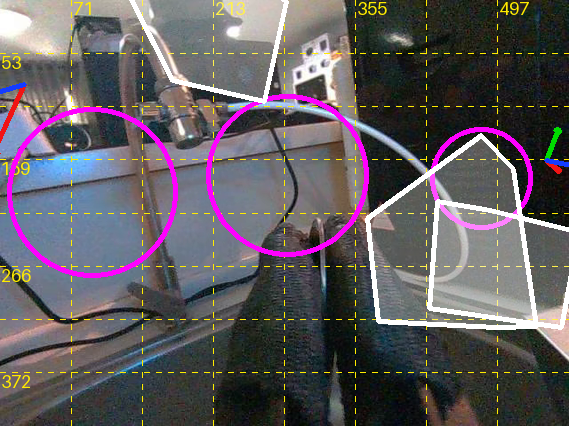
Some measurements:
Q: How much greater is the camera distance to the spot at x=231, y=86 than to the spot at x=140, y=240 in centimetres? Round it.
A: It's 11 cm farther away.
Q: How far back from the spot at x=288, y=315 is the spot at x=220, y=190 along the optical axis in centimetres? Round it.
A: Around 47 cm, I think.
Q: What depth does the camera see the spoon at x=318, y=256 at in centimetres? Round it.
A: 8 cm.
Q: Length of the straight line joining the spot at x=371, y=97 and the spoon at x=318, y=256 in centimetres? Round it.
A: Approximately 45 cm.
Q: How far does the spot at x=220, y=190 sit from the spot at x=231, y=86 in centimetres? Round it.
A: Around 18 cm.
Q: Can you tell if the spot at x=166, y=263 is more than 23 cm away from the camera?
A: yes
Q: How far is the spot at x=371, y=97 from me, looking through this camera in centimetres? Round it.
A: Estimated at 48 cm.
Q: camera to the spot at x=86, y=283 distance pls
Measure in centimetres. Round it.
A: Roughly 43 cm.
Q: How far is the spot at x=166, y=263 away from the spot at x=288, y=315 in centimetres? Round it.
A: Somewhere around 42 cm.
